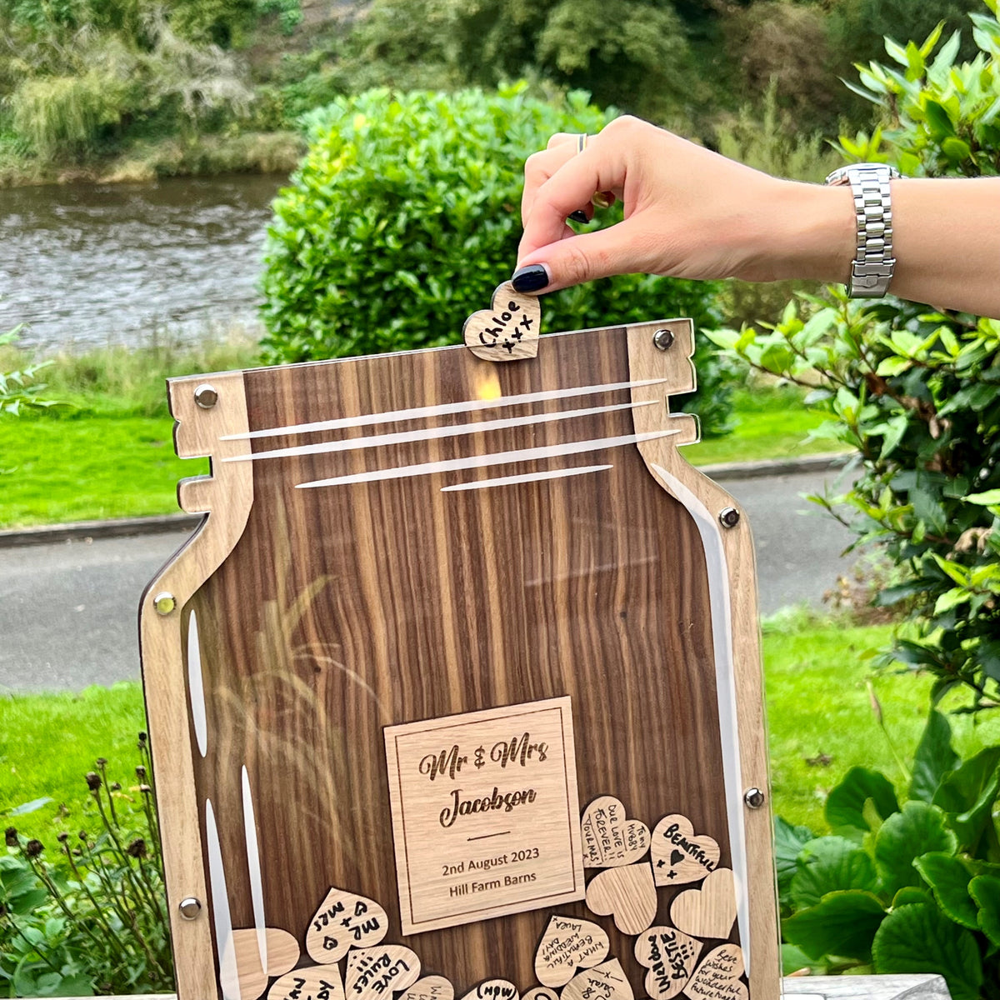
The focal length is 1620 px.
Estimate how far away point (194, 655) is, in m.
0.693
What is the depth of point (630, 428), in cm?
73.3
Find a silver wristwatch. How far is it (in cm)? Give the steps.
Position in the image: (870, 227)
Edge pixels: (867, 163), (873, 298)
Apparent size = √((873 − 867)² + (298 − 163)²) = 135 px
Physical size ≈ 6.3 cm
Distance = focal length × physical size ÷ apparent size = 1620 × 6.3 ÷ 135 = 75.6 cm
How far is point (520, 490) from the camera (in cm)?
72.3
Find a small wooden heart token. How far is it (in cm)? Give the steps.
Position in the image: (344, 926)
Edge pixels: (306, 947), (380, 906)
Apparent size = √((380 − 306)² + (947 − 906)²) = 85 px
Physical size ≈ 3.7 cm
Distance = focal length × physical size ÷ apparent size = 1620 × 3.7 ÷ 85 = 70.5 cm
